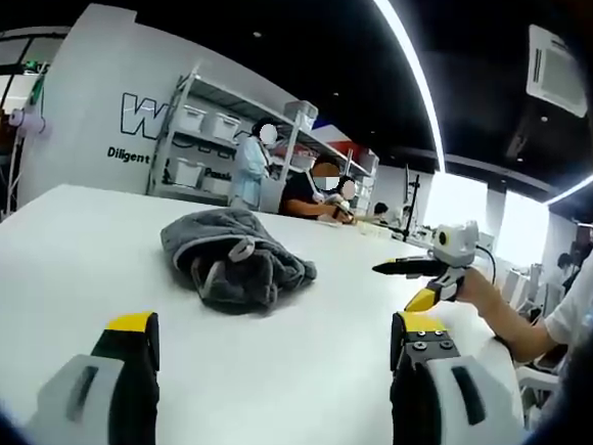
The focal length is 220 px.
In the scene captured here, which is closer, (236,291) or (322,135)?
(236,291)

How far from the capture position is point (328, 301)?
31.2cm

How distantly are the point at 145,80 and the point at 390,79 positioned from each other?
3.287m

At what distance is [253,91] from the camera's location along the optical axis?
2750 millimetres

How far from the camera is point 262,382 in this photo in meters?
0.132

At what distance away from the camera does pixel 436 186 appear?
529.1 centimetres

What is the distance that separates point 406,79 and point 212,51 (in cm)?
277.0

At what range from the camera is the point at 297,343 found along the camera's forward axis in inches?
7.69

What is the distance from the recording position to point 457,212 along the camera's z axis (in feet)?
15.951

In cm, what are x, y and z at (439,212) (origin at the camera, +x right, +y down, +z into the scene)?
(410.5, -26.3, 518.8)

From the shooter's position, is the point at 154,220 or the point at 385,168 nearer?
the point at 154,220

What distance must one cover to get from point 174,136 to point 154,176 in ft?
1.828

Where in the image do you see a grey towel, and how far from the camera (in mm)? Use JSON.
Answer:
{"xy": [233, 260], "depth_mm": 228}

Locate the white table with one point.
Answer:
(76, 246)

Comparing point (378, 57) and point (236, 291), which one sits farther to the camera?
point (378, 57)

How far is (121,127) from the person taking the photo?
5.194ft

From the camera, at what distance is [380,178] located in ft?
19.809

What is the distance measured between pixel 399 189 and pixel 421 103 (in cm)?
319.4

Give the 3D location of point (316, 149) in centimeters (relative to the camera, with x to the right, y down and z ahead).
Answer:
(37.5, -132.5, 378.1)
